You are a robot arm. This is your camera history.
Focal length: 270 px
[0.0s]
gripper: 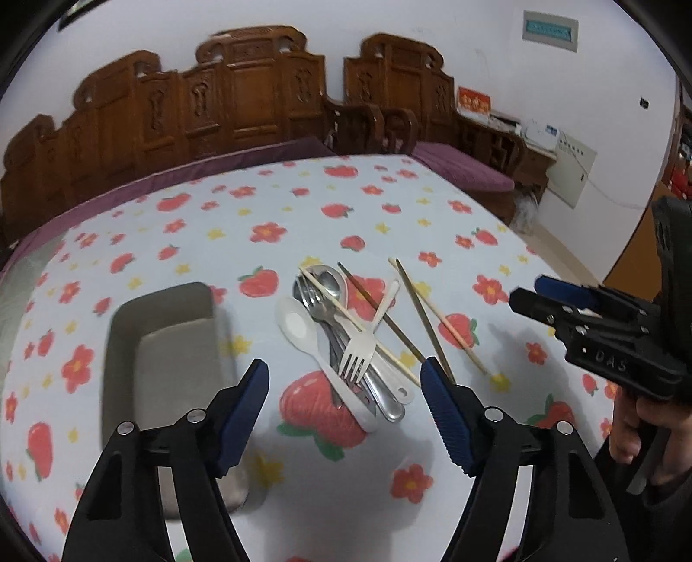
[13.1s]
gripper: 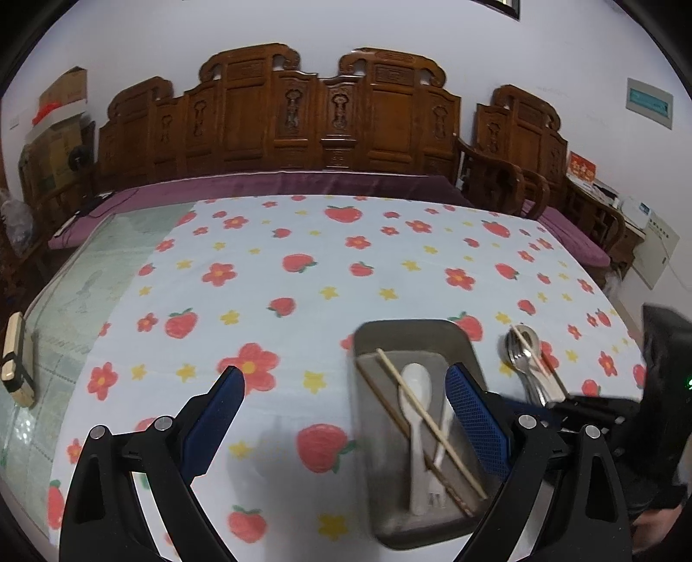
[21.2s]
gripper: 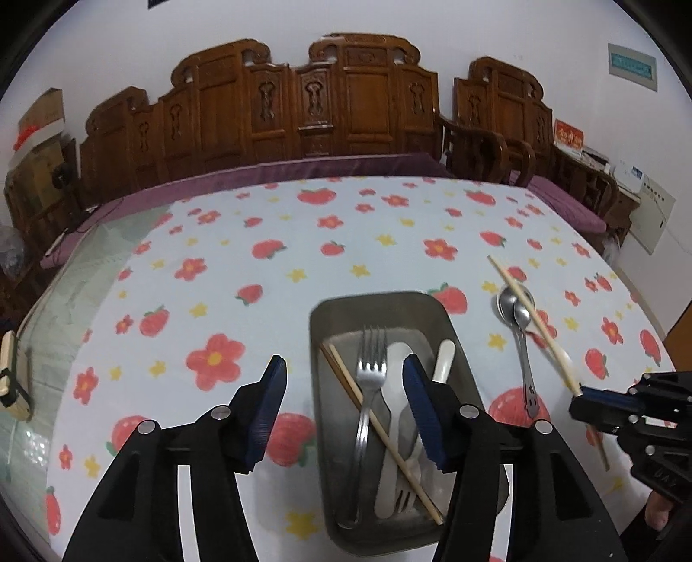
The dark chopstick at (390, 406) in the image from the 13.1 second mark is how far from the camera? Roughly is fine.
25 centimeters
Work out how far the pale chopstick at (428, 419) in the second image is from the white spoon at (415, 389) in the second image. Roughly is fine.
4 centimeters
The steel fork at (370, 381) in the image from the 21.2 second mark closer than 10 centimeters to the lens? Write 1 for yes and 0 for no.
0
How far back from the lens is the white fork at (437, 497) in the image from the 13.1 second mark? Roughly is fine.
17 centimeters
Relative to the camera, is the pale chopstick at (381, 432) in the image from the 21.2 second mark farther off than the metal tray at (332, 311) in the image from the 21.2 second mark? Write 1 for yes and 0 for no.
0
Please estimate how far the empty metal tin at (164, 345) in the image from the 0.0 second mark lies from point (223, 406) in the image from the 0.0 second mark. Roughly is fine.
22 centimeters
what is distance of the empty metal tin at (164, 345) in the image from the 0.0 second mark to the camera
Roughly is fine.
23 centimeters
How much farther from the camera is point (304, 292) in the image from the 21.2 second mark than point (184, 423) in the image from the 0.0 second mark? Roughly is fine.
26 centimeters
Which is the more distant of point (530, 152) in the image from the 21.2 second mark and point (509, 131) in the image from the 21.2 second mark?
point (509, 131) in the image from the 21.2 second mark
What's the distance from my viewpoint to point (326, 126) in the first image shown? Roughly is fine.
108 centimeters
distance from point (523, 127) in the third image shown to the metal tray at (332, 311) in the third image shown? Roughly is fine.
161 centimeters
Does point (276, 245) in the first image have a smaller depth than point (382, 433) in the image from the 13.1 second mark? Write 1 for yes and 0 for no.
0
